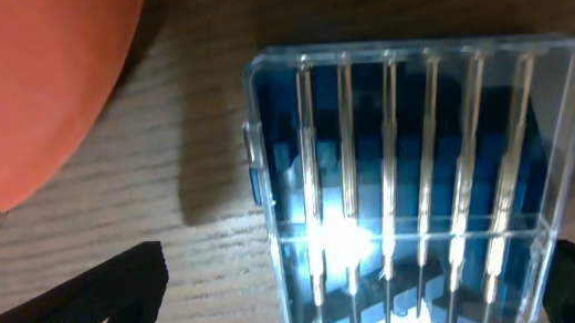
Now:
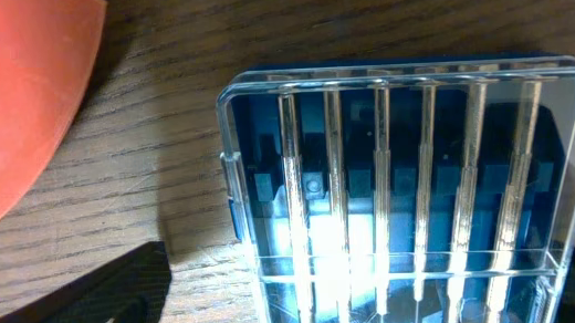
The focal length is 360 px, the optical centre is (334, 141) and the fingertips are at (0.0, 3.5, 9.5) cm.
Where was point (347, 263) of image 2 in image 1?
[356, 228]
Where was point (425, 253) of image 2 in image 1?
[428, 219]
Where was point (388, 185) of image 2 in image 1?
[395, 153]
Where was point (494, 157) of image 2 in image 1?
[491, 129]
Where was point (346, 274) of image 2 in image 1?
[355, 239]
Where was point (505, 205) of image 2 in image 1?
[502, 172]
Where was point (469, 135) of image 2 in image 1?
[468, 105]
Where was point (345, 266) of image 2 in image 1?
[354, 230]
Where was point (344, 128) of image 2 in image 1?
[354, 103]
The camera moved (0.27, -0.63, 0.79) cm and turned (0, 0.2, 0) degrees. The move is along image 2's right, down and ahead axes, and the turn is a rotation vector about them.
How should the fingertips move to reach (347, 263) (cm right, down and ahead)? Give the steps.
In image 1: (356, 228)
Lens distortion: small
Without the rotation = (356, 228) rotated by (0, -0.2, 0) degrees = (355, 228)
Disparity in y = 228 - 263 = -35 px
Pixels from centre = 228 - 141 = 87 px
Depth = (focal length * move down - pixels from centre * move ahead) / disparity = (360 * (-0.63) - 87 * 0.79) / (-35) = (-226.8 - 68.73) / (-35) = -295.53 / (-35) = 8.4 cm
Right of the camera = (x - centre x) * depth / focal length = (347 - 334) * 8.4 / 360 = 0.3 cm
Down from the camera = (y - centre y) * depth / focal length = (263 - 141) * 8.4 / 360 = 2.8 cm
Offset = (right, down, depth) - fingertips = (0.3, 2.8, 8.4) - (0.0, 3.5, 9.5) = (0.3, -0.7, -1.1) cm
If I closed now, would that point be between the fingertips? yes
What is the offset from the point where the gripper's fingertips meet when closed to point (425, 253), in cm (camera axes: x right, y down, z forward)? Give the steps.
In image 1: (428, 219)
Lens distortion: small
Without the rotation = (428, 219) rotated by (0, -0.2, 0) degrees = (427, 219)
Disparity in y = 219 - 253 = -34 px
Pixels from centre = 219 - 141 = 78 px
Depth = (focal length * move down - pixels from centre * move ahead) / disparity = (360 * (-0.63) - 78 * 0.79) / (-34) = (-226.8 - 61.62) / (-34) = -288.42 / (-34) = 8.5 cm
Right of the camera = (x - centre x) * depth / focal length = (425 - 334) * 8.5 / 360 = 2.1 cm
Down from the camera = (y - centre y) * depth / focal length = (253 - 141) * 8.5 / 360 = 2.6 cm
Offset = (right, down, depth) - fingertips = (2.1, 2.6, 8.5) - (0.0, 3.5, 9.5) = (2.1, -0.9, -1.0) cm
If I closed now, would that point be between the fingertips? maybe
